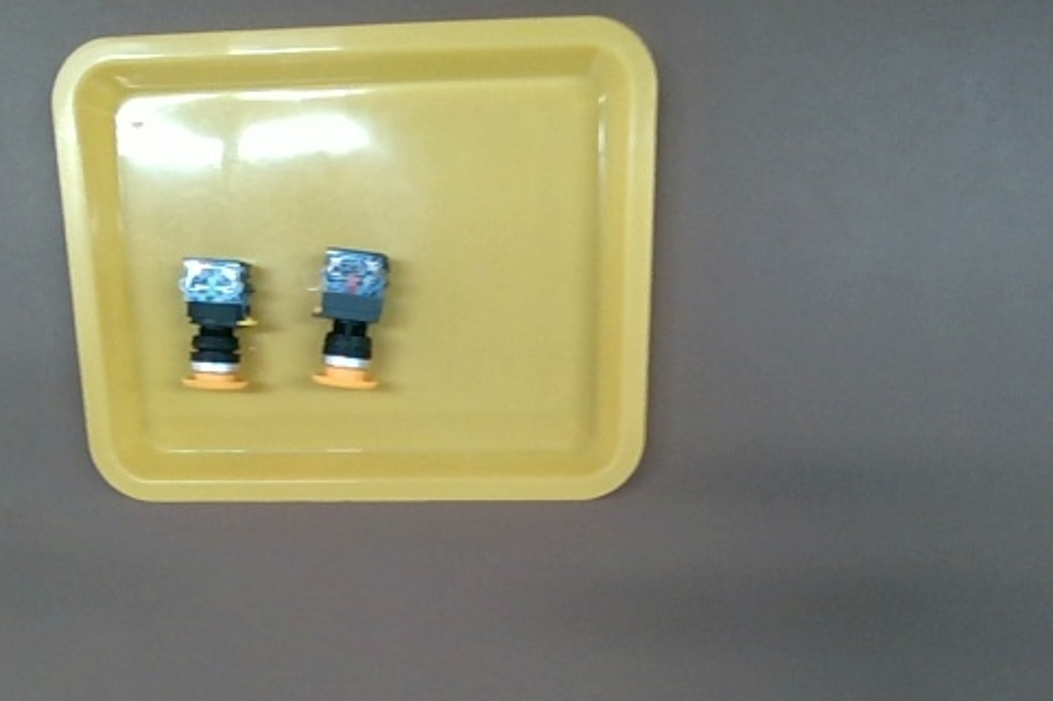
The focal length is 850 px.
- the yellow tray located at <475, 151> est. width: 33.1 cm
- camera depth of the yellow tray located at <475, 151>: 48.5 cm
